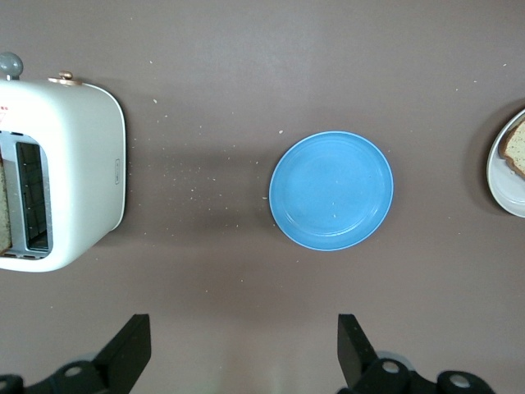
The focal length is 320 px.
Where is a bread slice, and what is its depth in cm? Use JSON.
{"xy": [5, 206], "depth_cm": 35.9}
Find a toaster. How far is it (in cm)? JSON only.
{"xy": [74, 176], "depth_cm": 36.0}
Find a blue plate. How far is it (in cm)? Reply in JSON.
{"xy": [330, 191], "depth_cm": 52.6}
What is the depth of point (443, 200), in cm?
54.0
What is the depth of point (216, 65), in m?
0.469
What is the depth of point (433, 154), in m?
0.516
